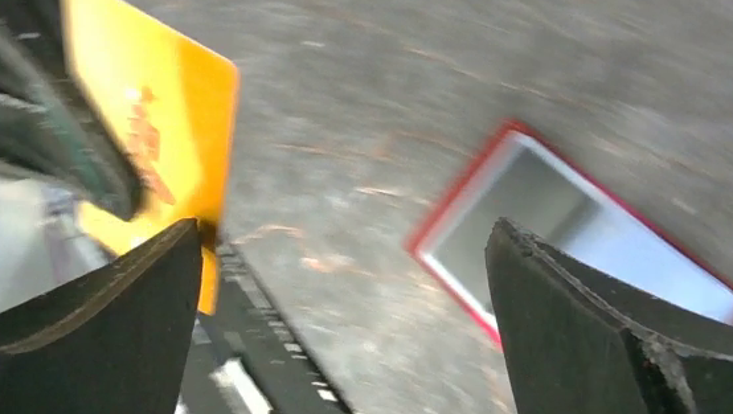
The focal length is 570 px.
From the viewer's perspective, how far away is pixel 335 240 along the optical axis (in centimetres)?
40.0

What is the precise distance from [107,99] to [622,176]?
26.1 centimetres

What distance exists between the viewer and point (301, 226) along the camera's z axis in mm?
417

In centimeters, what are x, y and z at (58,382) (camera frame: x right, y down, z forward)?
(-4.1, 2.3, 7.6)

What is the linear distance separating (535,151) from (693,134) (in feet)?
0.262

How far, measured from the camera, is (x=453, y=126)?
1.185ft

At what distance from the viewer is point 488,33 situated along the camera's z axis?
1.162 ft

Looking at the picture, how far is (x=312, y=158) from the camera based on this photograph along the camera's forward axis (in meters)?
0.417

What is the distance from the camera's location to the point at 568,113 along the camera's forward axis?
0.325 metres

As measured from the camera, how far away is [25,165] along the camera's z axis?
0.164 metres

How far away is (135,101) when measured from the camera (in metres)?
0.140

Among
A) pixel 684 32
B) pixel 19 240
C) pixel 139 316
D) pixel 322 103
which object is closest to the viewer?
pixel 139 316

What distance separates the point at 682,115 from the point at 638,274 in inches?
3.34

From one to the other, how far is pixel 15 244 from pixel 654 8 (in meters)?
0.638

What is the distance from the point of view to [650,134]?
0.302 m

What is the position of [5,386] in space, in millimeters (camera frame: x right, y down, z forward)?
(-40, 20, 64)

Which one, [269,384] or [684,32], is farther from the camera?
[269,384]

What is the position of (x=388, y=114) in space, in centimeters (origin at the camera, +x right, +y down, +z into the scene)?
(1.5, -6.3, 38.7)

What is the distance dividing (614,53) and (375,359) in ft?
0.764

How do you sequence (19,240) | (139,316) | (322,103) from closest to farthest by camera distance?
(139,316) < (322,103) < (19,240)

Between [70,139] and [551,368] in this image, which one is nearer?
[551,368]

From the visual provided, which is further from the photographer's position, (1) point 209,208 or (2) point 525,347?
(1) point 209,208

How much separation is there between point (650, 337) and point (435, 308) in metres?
0.284
